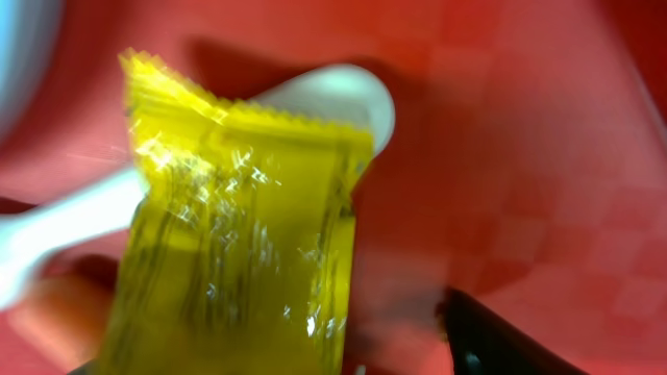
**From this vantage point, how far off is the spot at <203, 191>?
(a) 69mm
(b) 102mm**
a

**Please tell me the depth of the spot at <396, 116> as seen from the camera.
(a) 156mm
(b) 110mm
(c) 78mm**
c

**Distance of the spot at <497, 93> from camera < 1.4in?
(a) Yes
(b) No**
b

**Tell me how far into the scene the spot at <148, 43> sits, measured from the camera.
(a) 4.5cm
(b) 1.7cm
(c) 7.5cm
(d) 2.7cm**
c

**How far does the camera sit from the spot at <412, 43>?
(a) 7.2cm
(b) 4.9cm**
a

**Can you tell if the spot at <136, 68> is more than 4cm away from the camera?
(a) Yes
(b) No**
a

